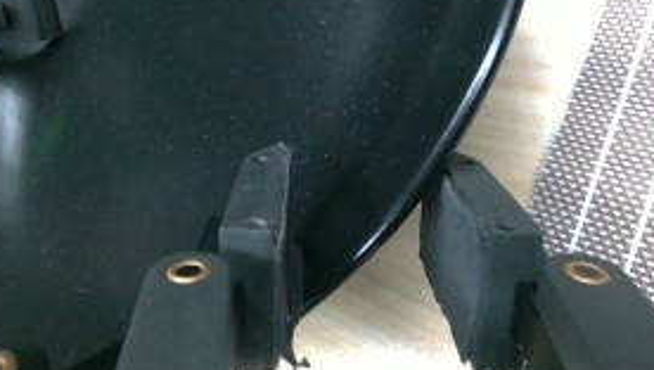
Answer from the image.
> Is the plate at pixel <228, 48> in excess of 300 millimeters from the lens? True or false?
false
> need distance the point at <550, 152> to the plate at pixel <228, 48>
(in mm) Answer in a sentence.
The vector from the point at <550, 152> to the plate at pixel <228, 48> has a length of 108 millimeters.
> What is the Euclidean distance between the point at <152, 252> and the point at <283, 1>? (in mm) Answer in a sentence.
The point at <152, 252> and the point at <283, 1> sit about 91 millimeters from each other.
> What's the depth to the point at <550, 53>? (in mm) Answer in a sentence.
The point at <550, 53> has a depth from the camera of 151 millimeters.
> Using depth, how far is the point at <321, 110> from the point at <295, 105>? (in mm) Answer in a sentence.
The point at <295, 105> lies at a distance from the point at <321, 110> of about 14 millimeters.
> Taking 79 millimeters as the threshold, is the point at <321, 110> beyond it from the camera? True or false?
true
> What distance separates the point at <550, 152> from the camera? (in mm) Answer in a sentence.
From where the picture was taken, the point at <550, 152> is about 143 millimeters away.
> How much farther from the viewer is the point at <295, 105> than the point at <460, 304>? (in mm) Answer in a sentence.
The depth offset of the point at <295, 105> relative to the point at <460, 304> is 67 millimeters.
